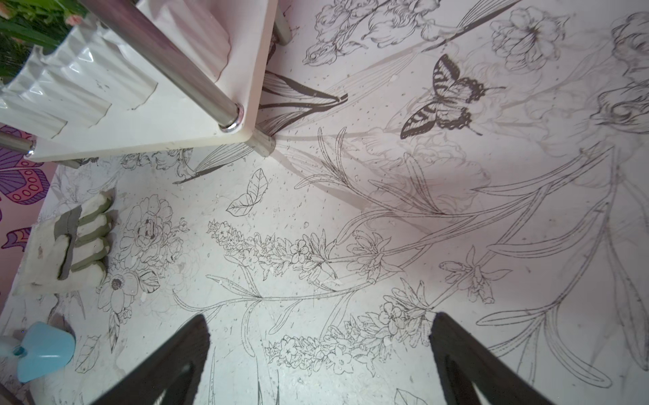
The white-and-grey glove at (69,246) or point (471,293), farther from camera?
the white-and-grey glove at (69,246)
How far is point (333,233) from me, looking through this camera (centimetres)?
22.7 centimetres
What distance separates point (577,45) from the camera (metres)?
0.188 metres
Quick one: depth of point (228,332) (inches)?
9.6 inches
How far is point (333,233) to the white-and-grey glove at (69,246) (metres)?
0.475 metres
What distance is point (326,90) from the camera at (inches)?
10.8 inches
